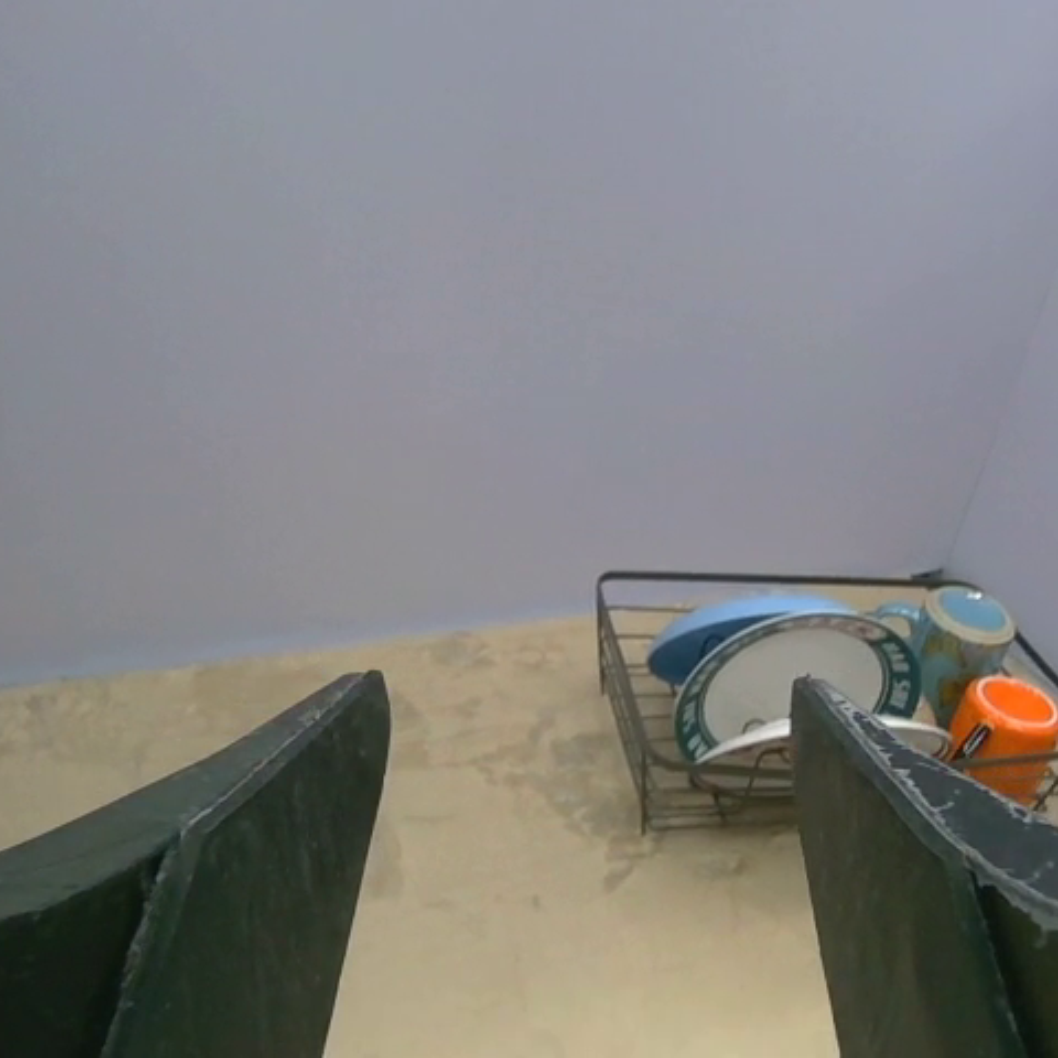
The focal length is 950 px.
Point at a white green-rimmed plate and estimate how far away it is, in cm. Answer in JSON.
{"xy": [838, 649], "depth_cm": 74.5}
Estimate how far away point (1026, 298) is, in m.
1.068
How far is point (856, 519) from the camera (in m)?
1.134
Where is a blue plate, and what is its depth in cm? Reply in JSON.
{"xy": [715, 622], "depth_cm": 76.3}
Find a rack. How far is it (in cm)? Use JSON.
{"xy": [741, 792], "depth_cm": 78.5}
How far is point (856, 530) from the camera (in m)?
1.147
